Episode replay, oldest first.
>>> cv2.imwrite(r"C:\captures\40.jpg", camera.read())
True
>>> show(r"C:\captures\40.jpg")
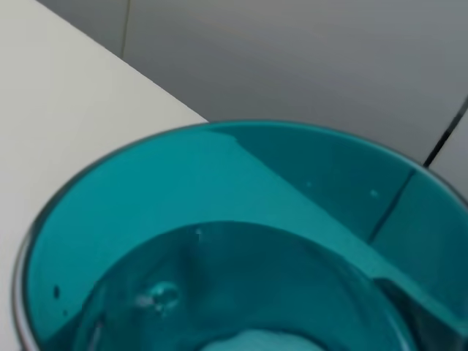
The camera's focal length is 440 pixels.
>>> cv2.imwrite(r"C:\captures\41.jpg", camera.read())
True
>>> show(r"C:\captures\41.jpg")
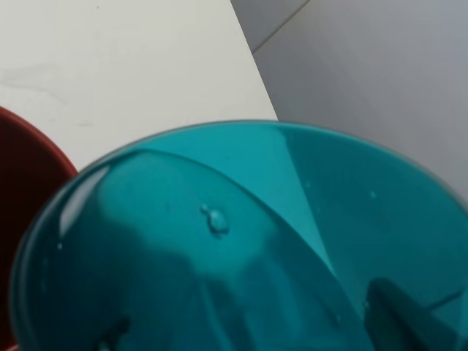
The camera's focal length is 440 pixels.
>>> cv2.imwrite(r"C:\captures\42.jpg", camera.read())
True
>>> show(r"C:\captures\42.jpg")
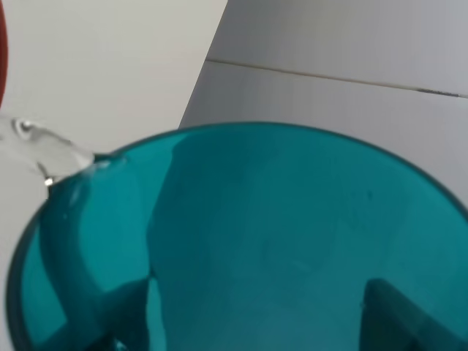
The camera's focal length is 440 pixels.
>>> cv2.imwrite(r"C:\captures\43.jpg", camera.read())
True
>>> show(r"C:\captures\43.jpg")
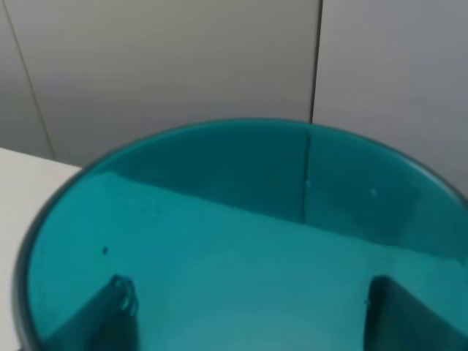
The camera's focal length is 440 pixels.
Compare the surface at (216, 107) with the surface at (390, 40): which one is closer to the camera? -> the surface at (390, 40)
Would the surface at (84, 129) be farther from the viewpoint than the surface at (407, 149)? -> yes
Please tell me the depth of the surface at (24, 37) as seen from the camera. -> 0.507 m
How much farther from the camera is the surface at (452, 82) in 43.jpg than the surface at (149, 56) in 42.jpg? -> 0.085 m
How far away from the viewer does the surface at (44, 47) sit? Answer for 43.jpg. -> 0.511 m
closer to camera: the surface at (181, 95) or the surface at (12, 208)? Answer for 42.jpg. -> the surface at (12, 208)
